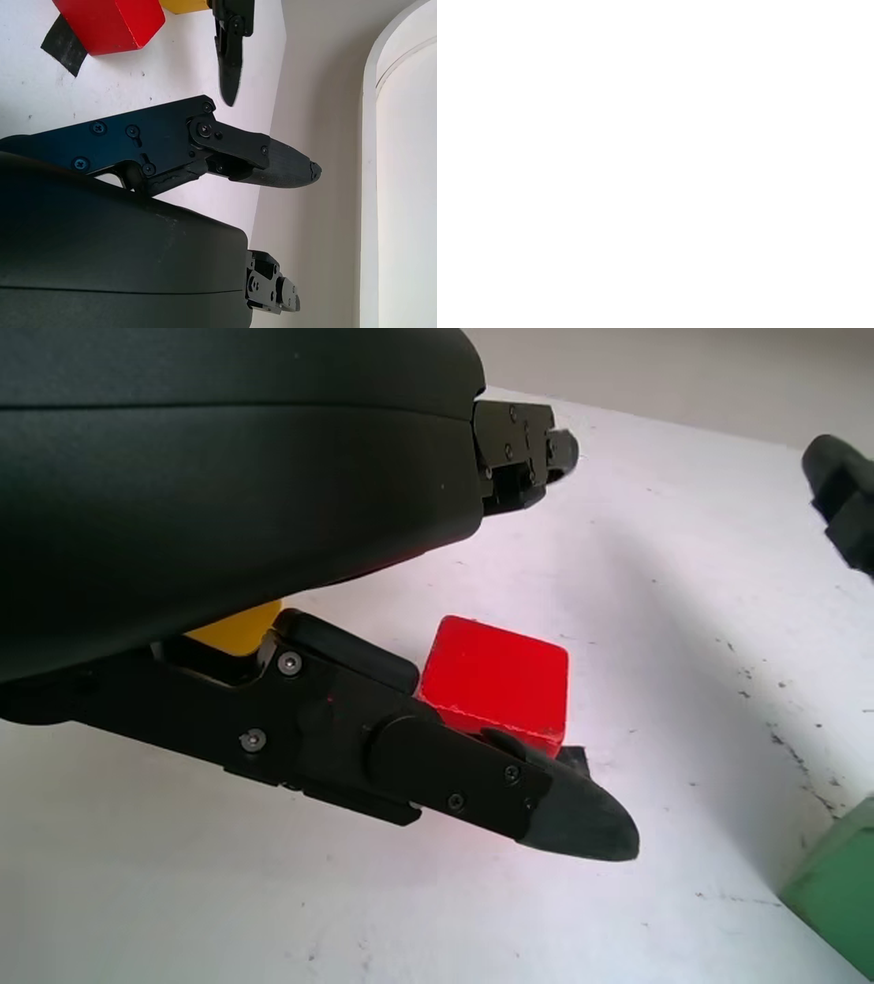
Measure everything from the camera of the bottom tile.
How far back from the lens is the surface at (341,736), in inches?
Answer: Somewhere near 3.5in.
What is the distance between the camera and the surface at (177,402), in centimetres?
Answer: About 5.0cm.
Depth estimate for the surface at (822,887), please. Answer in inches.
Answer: The camera is 6.5in from the surface at (822,887).
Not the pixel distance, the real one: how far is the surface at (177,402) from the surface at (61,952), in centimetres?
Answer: Roughly 14.6cm in a straight line.
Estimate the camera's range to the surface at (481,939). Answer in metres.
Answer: Looks like 0.153m.
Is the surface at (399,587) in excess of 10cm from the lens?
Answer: yes
